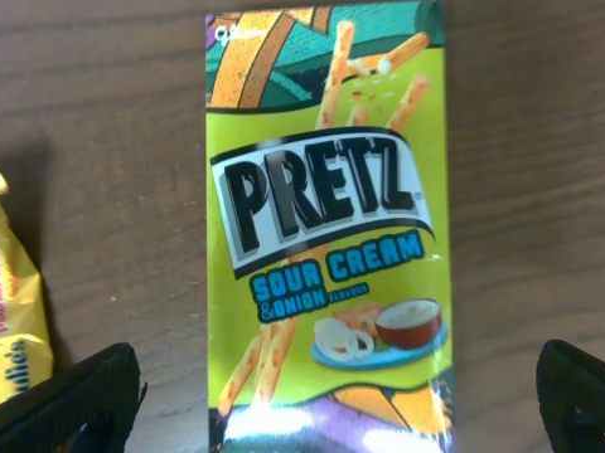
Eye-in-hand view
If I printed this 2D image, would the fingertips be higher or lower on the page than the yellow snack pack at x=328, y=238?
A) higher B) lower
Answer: B
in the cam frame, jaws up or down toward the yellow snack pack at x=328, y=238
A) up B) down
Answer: A
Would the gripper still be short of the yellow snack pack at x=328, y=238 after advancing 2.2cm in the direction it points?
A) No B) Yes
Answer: B
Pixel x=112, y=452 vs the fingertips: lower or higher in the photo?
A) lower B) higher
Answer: A
